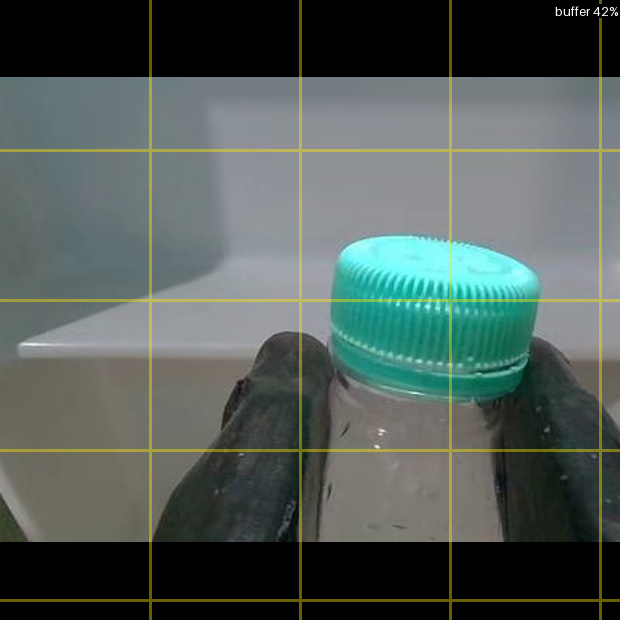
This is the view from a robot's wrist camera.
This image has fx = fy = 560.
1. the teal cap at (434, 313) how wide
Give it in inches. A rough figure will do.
Best guess: 1 inch.
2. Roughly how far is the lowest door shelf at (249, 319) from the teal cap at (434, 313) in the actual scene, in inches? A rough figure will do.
Roughly 8 inches.
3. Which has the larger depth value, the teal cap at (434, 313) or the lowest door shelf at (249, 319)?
I'd go with the lowest door shelf.
